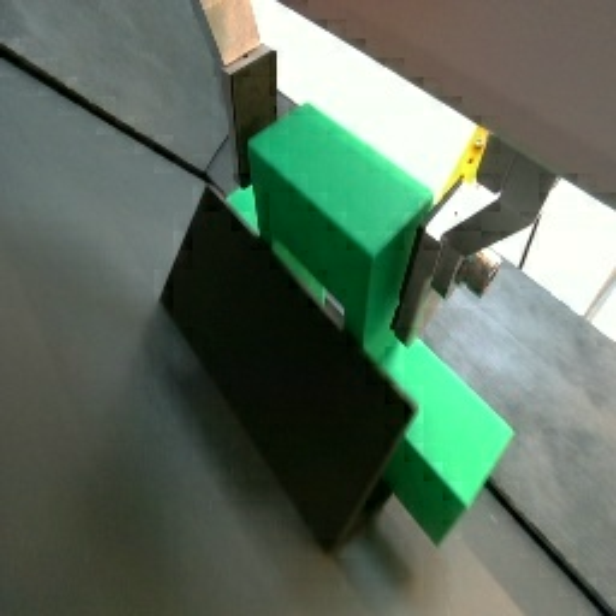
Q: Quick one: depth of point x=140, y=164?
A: It's 35.6 cm away.
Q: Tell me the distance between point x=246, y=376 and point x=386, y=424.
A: About 5.9 cm, straight-line.
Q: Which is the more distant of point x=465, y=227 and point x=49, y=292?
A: Point x=49, y=292 is the farther one.
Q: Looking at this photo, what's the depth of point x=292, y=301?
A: Somewhere near 14.4 cm.
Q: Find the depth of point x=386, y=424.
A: Close to 12.2 cm.
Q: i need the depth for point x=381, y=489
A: The depth is 17.1 cm.
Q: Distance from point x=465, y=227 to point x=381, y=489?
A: About 10.9 cm apart.
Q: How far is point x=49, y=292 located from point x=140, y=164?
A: I get 25.0 cm.
